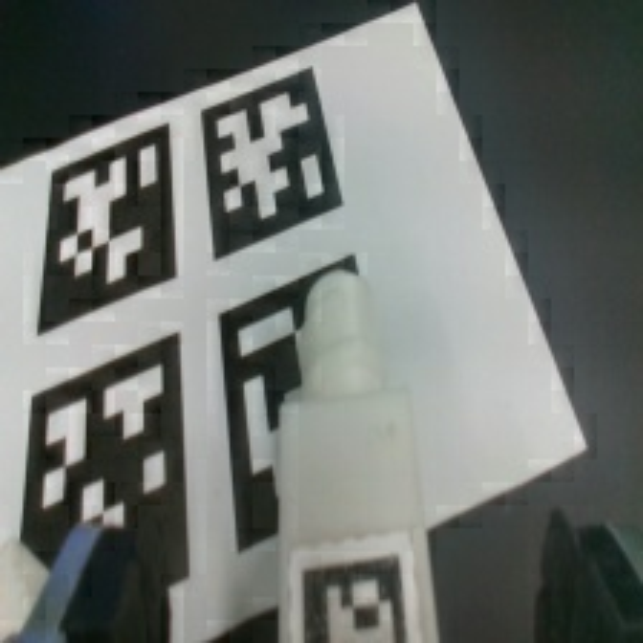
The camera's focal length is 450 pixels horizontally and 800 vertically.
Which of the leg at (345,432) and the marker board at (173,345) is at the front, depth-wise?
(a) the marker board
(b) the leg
b

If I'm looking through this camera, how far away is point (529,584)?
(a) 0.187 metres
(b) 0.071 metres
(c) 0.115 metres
c

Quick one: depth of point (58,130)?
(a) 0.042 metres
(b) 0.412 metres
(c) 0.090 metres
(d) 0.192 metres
d

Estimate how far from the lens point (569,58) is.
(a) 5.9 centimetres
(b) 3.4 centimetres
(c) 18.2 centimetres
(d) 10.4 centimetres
c

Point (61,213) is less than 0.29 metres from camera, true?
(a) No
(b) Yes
b

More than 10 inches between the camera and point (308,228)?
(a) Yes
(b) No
b

